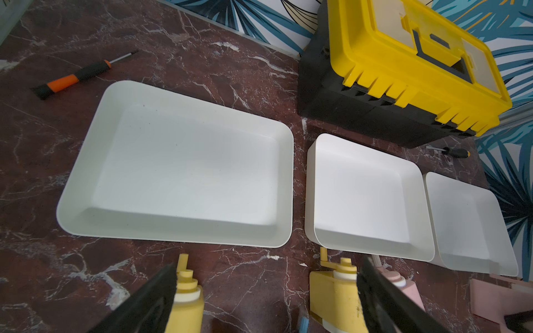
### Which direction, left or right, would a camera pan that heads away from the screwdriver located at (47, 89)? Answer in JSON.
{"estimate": "right"}

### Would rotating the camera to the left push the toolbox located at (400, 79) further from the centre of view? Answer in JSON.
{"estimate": "yes"}

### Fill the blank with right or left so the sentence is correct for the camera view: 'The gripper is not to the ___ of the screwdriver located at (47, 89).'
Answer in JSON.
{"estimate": "left"}

